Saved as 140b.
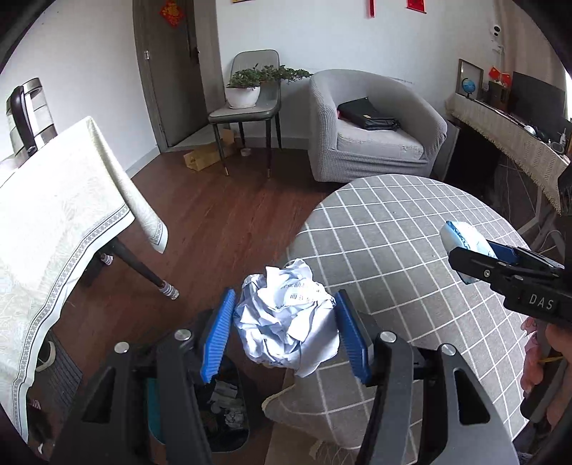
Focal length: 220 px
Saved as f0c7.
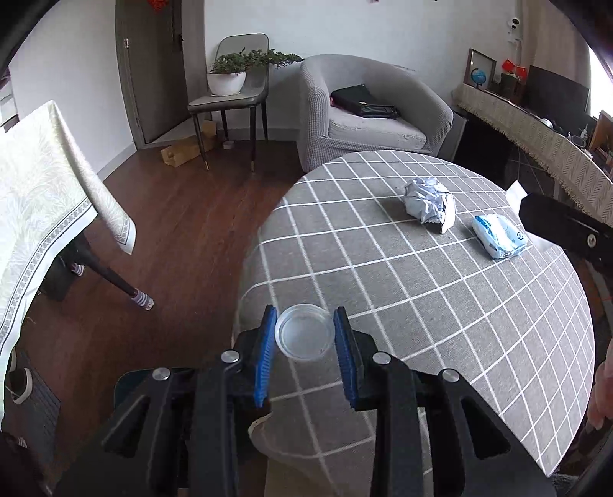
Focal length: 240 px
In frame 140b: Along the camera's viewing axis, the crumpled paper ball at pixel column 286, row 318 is 9.9 centimetres out.
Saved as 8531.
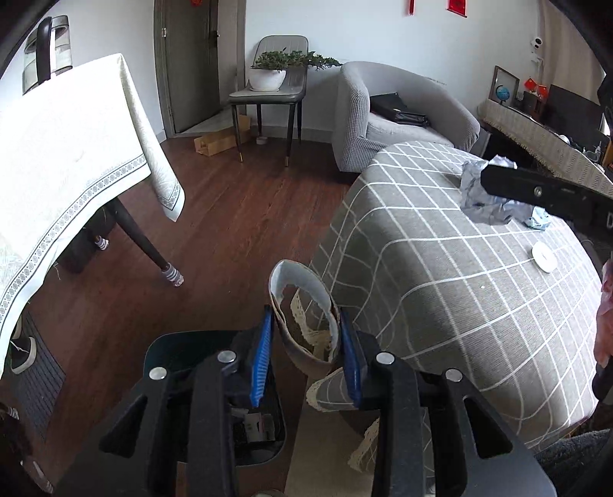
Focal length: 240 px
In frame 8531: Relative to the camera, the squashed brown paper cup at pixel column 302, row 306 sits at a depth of 32.7 centimetres.
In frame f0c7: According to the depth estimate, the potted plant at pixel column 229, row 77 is 94.9 centimetres from the camera.
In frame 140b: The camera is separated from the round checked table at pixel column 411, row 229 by 27.5 centimetres.
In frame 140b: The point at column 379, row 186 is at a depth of 34.8 centimetres.
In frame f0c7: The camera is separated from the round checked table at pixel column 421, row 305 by 16.1 centimetres.
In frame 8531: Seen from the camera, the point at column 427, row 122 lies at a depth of 102.7 centimetres.
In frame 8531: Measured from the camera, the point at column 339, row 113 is 100.9 centimetres away.
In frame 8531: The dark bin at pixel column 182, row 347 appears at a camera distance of 36.6 centimetres.
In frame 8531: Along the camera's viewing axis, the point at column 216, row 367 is 6.9 centimetres out.
